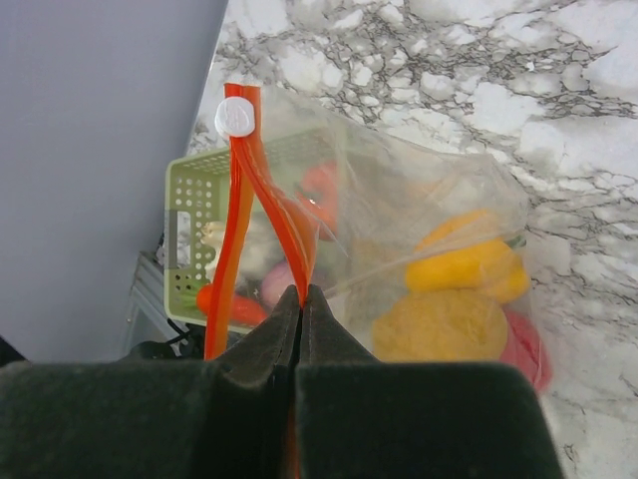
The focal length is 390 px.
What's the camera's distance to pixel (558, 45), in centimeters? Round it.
It's about 32 centimeters away.
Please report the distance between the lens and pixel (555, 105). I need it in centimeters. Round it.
It's roughly 32 centimeters from the lens.
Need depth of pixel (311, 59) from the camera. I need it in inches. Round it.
19 inches.
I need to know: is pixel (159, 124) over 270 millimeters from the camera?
yep
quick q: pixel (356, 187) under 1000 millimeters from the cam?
yep
